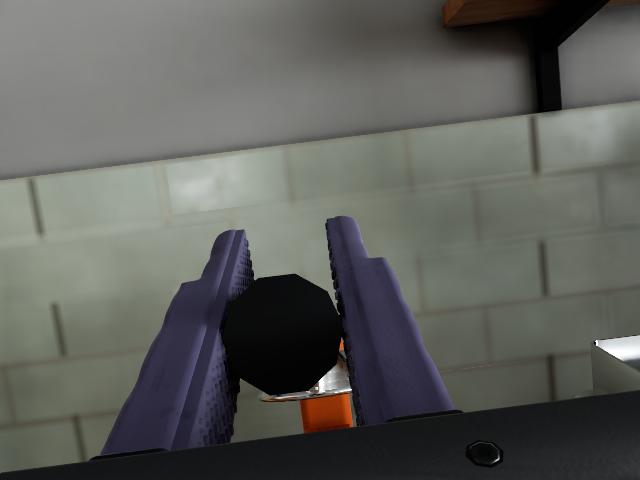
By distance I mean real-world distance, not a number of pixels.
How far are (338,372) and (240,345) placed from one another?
0.611 ft

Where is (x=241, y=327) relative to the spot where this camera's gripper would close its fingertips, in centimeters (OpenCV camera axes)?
(-0.8, 1.7, -7.7)

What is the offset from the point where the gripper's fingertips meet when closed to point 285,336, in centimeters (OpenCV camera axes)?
(0.3, 1.9, -7.7)

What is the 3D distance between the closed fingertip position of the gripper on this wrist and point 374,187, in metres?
0.444

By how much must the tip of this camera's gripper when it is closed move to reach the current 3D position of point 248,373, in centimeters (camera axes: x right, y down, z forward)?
(-0.6, 2.8, -7.9)

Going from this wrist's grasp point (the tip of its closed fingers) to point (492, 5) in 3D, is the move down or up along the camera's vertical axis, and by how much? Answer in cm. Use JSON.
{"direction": "up", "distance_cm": 24.3}

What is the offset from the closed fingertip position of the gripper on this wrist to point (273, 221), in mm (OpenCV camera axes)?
(-44, -27, 434)

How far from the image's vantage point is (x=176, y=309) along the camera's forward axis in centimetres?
14.4

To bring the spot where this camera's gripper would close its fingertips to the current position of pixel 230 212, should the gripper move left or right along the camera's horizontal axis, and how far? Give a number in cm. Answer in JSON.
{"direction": "left", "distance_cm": 9.6}

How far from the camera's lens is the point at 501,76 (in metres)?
0.633

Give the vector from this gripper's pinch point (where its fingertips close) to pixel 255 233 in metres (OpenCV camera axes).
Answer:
(-0.066, -0.013, 0.436)

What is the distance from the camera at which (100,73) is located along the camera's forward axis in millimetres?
624

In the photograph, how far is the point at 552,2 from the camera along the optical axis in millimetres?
560

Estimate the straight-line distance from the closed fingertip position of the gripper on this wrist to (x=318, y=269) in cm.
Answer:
44.4

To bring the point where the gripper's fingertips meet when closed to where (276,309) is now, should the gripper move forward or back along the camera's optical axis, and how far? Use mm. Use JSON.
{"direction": "back", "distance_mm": 76}

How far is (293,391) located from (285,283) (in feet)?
0.086

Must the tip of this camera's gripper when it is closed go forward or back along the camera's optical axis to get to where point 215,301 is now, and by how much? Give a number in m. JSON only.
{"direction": "back", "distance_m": 0.061}

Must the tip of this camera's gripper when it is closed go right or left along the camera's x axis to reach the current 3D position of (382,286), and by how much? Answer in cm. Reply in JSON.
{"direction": "right", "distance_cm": 2.8}

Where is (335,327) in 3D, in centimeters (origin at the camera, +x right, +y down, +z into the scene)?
(0.4, 2.1, 13.1)
